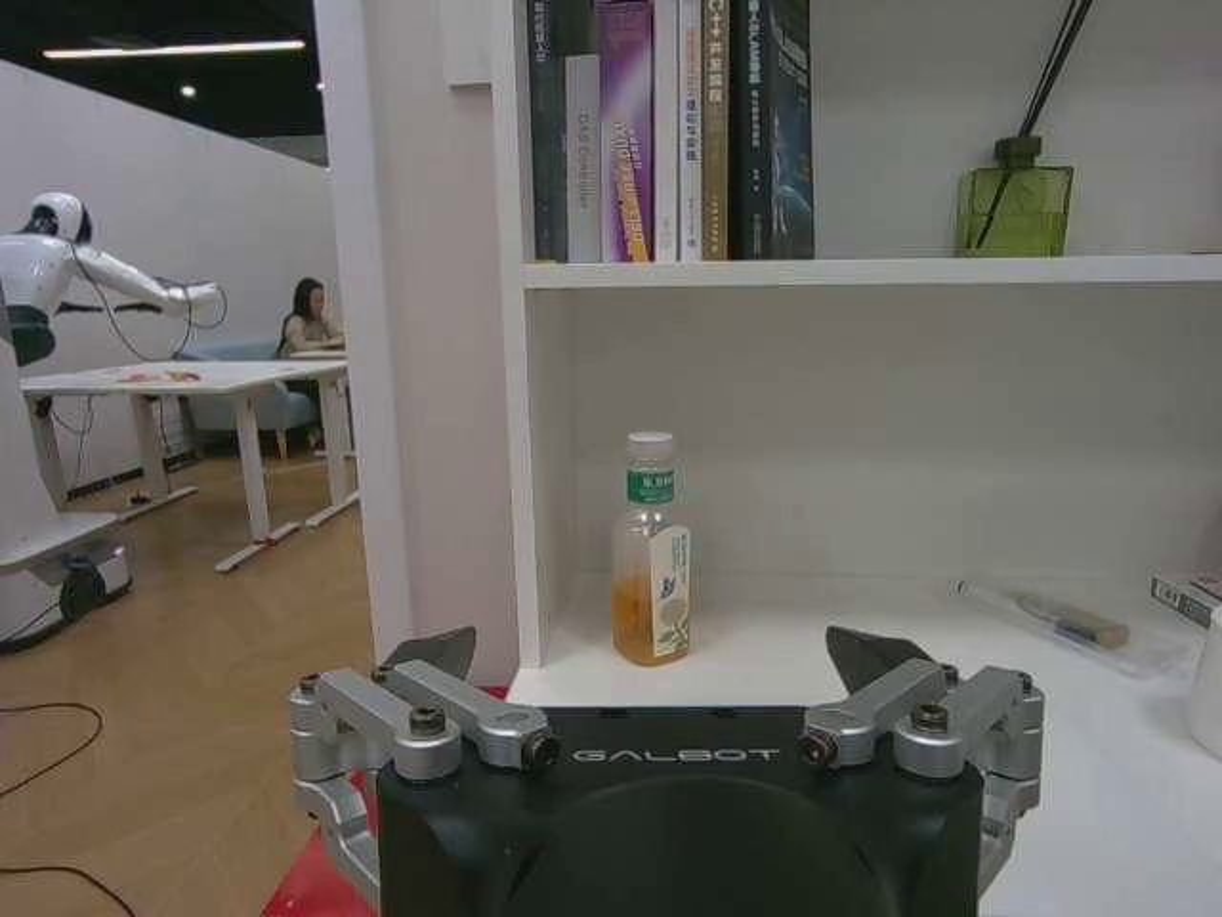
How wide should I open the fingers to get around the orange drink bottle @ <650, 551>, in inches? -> About 2.8 inches
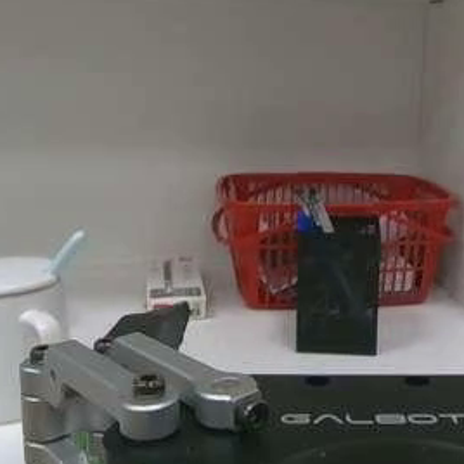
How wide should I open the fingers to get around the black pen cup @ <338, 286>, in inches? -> About 2.7 inches
